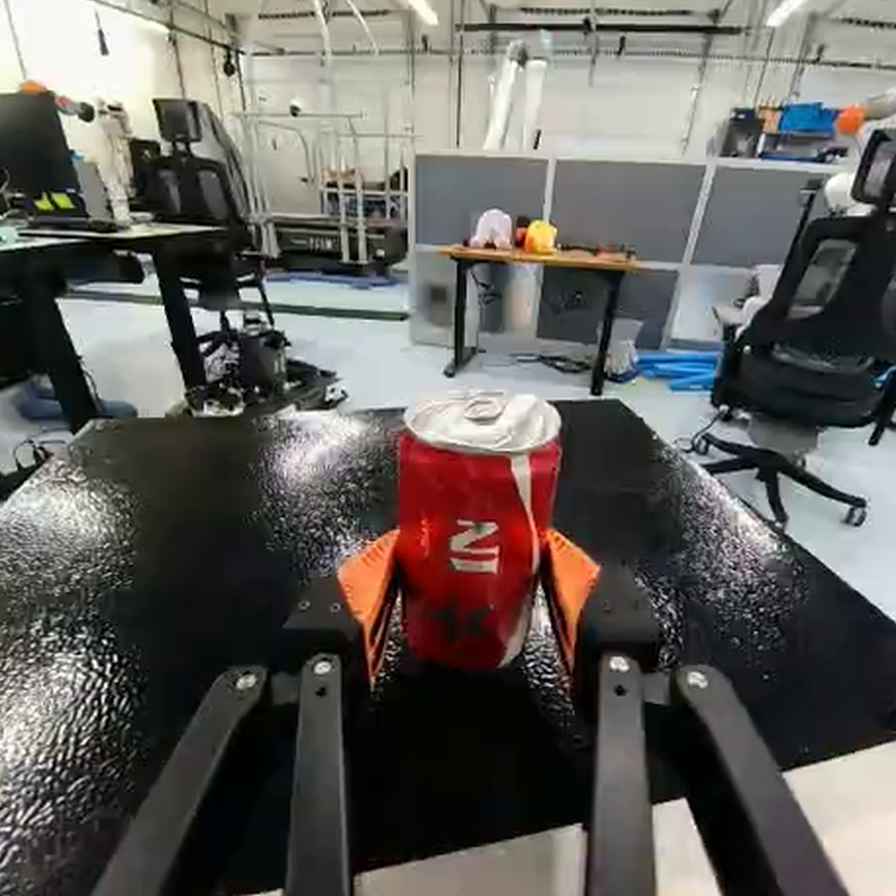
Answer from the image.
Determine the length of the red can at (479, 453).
11.0 centimetres

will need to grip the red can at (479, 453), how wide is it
5.3 centimetres

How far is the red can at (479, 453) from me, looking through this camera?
15.1 centimetres

